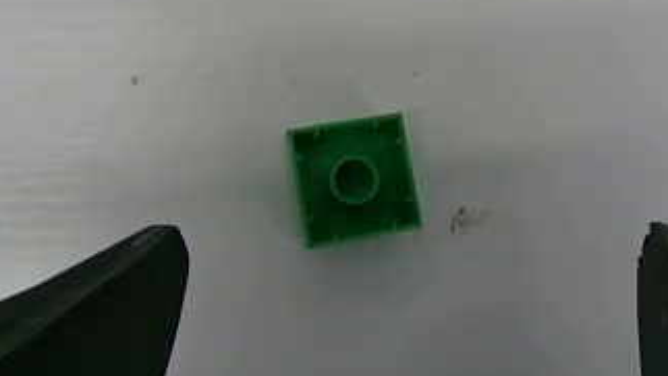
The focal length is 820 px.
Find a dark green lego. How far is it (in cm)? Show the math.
Position in the image: (355, 183)
Edge pixels: (343, 121), (365, 238)
Span in pixels = √((365 - 343)² + (238 - 121)²) = 119 px
True span ≈ 3.3 cm
Distance = focal length · true span / span in pixels = 820 · 3.3 / 119 = 22.7 cm
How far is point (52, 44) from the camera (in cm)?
22.4
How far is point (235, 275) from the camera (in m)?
0.23
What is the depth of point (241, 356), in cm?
22.6
